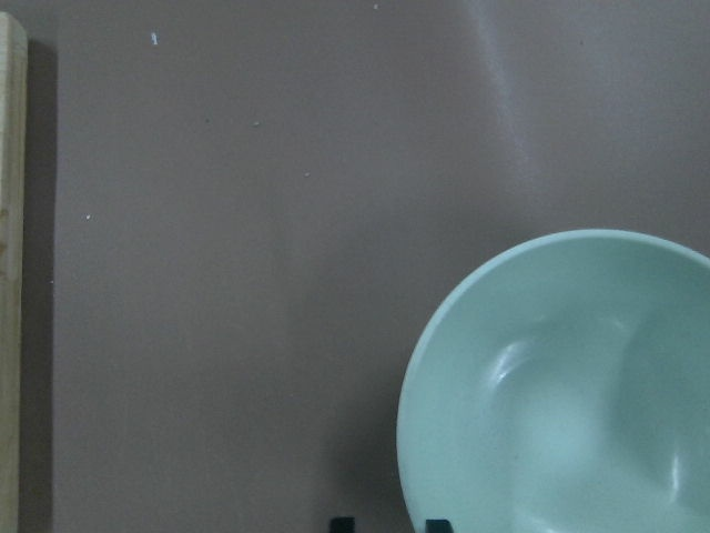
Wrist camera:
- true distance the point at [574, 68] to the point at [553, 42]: 0.018 meters
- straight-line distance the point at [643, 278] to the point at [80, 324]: 0.229 meters
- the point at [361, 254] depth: 0.236 meters
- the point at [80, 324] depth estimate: 0.223 meters
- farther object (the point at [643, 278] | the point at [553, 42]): the point at [553, 42]
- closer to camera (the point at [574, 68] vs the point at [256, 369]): the point at [256, 369]
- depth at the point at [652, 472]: 0.206 meters
